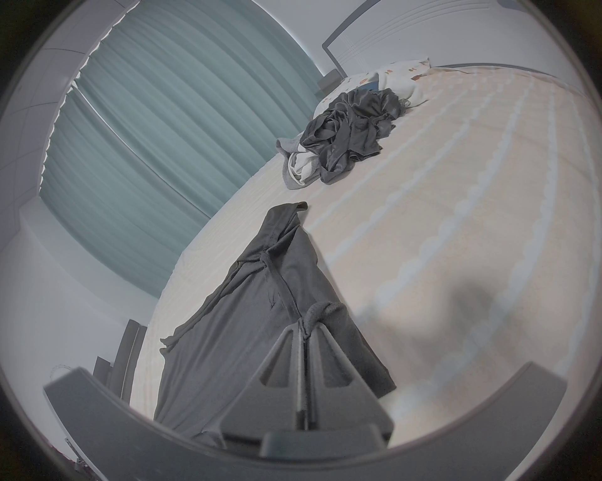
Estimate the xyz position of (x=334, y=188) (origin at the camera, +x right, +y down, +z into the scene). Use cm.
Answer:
(6.1, -9.4, 28.3)

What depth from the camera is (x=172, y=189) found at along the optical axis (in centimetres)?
124.3

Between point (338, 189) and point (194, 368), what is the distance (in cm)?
38.8

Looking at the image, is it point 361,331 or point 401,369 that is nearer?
point 401,369

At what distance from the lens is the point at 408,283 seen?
11.9 centimetres

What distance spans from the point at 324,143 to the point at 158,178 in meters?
1.648

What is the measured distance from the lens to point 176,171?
117.5cm

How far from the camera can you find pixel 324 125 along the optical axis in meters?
0.306

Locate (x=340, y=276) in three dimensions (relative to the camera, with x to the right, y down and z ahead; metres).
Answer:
(0.042, 0.038, 0.167)

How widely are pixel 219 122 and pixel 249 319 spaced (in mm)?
1528

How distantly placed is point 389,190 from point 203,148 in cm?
153.7

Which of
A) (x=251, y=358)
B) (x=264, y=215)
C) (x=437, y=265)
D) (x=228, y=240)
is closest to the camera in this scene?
(x=437, y=265)

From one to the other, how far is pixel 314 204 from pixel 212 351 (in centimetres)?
29.7

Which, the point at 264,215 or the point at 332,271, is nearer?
the point at 332,271

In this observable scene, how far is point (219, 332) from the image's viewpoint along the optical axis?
0.706 feet

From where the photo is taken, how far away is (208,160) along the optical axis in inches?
48.18

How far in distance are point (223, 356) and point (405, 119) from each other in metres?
0.568

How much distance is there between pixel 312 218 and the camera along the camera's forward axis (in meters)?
0.268

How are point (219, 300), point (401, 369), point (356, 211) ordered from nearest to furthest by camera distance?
1. point (401, 369)
2. point (356, 211)
3. point (219, 300)

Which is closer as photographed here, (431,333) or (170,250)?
(431,333)

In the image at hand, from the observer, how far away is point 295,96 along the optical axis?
113.1 centimetres

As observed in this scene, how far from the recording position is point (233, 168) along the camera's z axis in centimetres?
132.8

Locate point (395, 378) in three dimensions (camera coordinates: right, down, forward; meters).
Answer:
(0.067, 0.097, 0.082)
